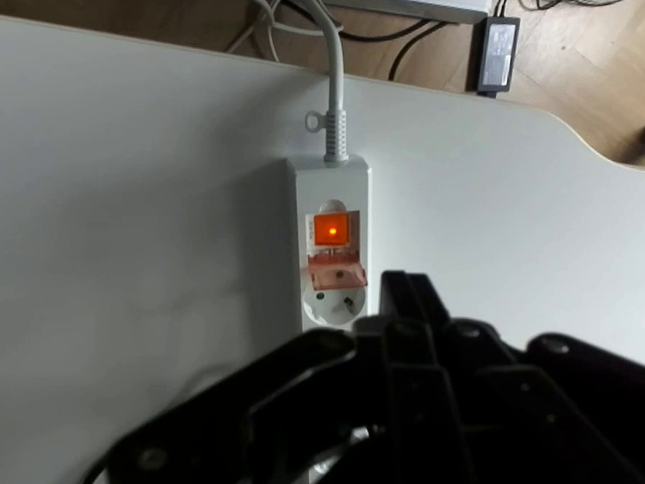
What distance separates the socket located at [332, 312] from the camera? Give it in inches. About 13.8 inches
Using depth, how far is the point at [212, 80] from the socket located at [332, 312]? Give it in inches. About 6.5 inches
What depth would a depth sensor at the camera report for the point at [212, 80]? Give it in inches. About 12.9 inches
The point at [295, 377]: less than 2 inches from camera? No
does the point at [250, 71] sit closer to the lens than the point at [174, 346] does Yes
